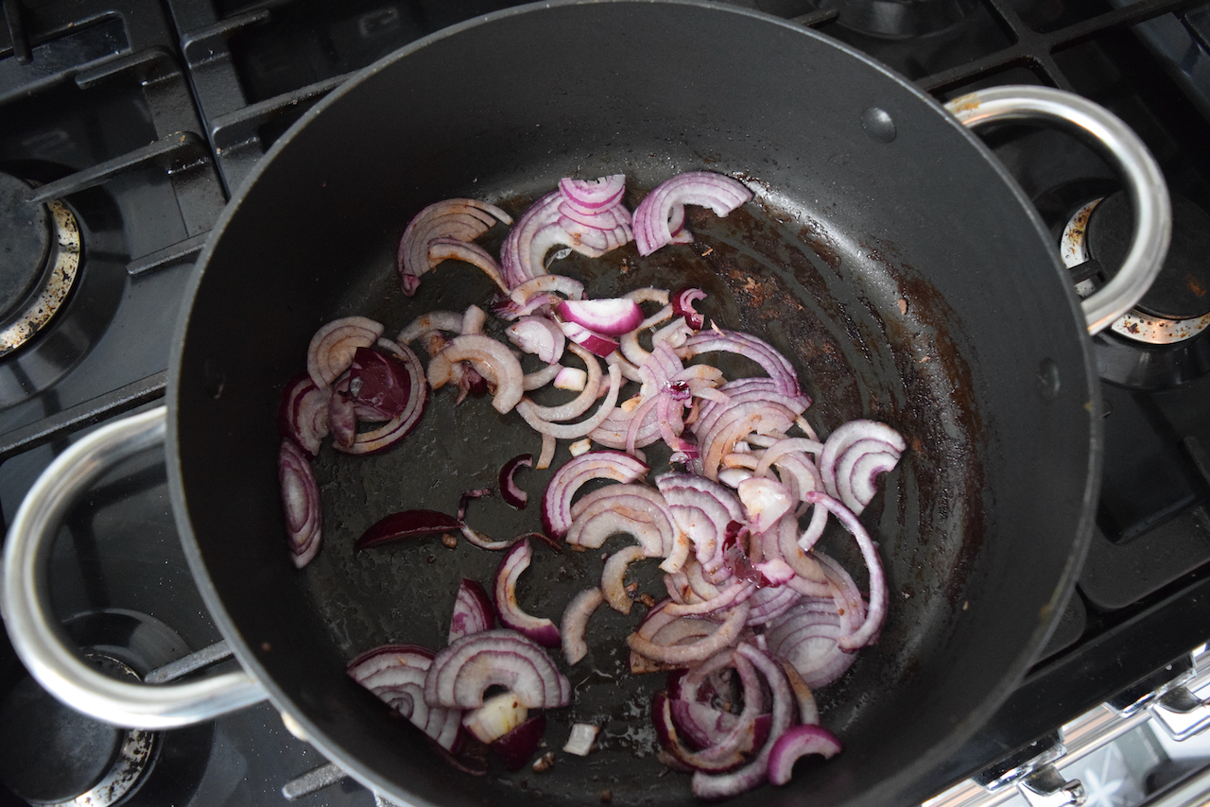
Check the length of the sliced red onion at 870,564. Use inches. Probably 2 inches.
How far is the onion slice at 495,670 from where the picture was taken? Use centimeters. Maybe 29 centimeters.
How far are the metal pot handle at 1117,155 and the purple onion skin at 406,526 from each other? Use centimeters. Somewhere around 25 centimeters.
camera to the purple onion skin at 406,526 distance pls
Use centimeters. Depth: 31 centimeters.
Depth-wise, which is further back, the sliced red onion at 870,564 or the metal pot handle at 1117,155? I think the sliced red onion.
